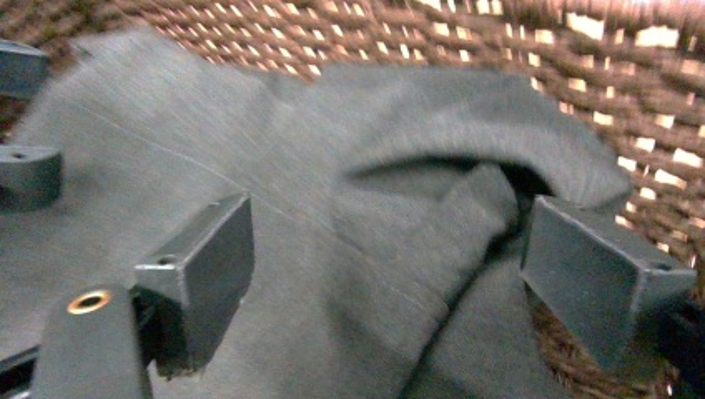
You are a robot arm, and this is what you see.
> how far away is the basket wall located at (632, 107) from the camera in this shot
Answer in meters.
0.121 meters.
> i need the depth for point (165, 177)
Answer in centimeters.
15.7 centimeters.
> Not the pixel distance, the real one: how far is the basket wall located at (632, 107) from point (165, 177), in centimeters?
18.1 centimeters.
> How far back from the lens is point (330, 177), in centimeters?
15.1 centimeters.
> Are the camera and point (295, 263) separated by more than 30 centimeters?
No.
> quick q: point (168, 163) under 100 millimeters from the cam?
No.
